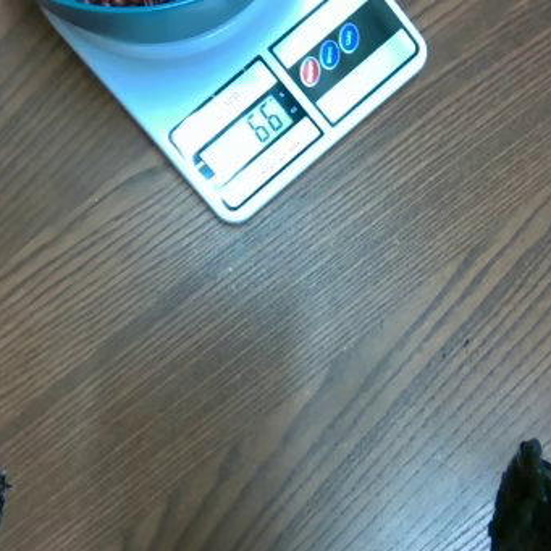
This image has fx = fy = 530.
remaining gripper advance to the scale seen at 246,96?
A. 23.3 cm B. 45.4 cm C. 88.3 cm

A

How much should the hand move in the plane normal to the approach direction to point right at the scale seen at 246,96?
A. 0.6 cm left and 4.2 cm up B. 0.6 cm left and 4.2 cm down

A

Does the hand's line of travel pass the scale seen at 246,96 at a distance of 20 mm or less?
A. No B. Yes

A

